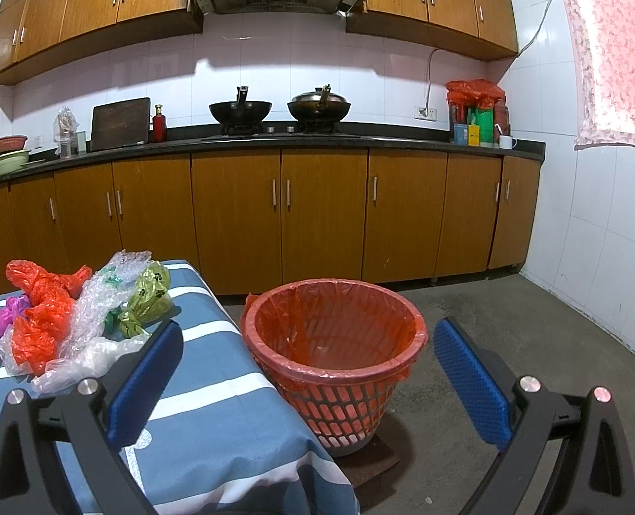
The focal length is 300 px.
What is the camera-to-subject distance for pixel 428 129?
70.88 inches

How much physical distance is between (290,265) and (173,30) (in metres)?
1.516

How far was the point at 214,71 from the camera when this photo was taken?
146.4 centimetres

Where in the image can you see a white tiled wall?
(617, 238)

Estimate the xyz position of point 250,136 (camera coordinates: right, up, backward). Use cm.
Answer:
(-29.5, 53.5, -124.0)

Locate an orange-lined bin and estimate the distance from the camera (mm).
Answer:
(335, 346), 621 mm

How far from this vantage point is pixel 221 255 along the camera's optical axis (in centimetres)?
131.0

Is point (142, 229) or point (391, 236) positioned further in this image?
point (391, 236)

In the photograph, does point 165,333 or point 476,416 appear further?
point 165,333

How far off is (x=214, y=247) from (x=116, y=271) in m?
0.787

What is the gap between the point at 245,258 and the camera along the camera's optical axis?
1337mm

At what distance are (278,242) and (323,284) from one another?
2.537 ft

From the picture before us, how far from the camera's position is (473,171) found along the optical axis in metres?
1.363

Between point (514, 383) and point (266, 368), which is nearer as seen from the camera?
point (514, 383)

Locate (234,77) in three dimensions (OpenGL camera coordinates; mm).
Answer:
(-486, 1051, -1501)

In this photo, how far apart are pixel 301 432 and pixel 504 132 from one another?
2.039 meters

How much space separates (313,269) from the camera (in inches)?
55.80

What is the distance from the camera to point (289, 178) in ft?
4.059

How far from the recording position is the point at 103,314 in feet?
1.136

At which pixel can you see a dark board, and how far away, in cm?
(375, 464), 47.2 cm
